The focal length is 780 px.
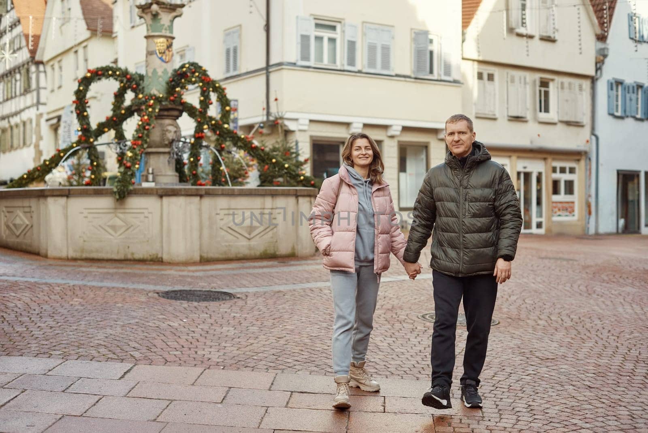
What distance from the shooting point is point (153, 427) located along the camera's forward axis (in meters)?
4.41

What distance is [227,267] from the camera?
1245 cm

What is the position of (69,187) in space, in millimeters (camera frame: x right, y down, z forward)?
(-4268, -485, 12992)

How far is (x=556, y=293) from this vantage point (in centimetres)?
1070

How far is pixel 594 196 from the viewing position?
29.6 m

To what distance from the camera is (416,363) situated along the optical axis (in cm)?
628

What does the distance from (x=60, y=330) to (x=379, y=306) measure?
12.1 feet

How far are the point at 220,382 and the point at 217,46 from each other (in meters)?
20.8

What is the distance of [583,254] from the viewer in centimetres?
1781

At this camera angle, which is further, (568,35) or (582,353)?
(568,35)

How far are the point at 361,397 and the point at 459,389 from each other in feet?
2.45

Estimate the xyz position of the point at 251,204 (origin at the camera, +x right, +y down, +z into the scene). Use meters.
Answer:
(-1.25, -0.20, 13.42)

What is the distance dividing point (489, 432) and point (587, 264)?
37.2ft

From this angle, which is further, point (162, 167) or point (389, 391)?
point (162, 167)

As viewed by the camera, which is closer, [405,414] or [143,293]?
[405,414]

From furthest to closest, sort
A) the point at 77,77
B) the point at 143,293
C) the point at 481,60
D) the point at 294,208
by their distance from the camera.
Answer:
the point at 77,77 > the point at 481,60 > the point at 294,208 > the point at 143,293

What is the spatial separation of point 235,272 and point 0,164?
44511 millimetres

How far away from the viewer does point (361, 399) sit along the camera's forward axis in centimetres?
513

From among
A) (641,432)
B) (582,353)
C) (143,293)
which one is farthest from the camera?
(143,293)

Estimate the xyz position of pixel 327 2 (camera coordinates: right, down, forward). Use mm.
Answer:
(100, -6223, 22562)

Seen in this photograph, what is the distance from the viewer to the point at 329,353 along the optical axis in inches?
258

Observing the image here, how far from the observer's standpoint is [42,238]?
43.6 feet

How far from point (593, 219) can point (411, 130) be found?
31.3 ft
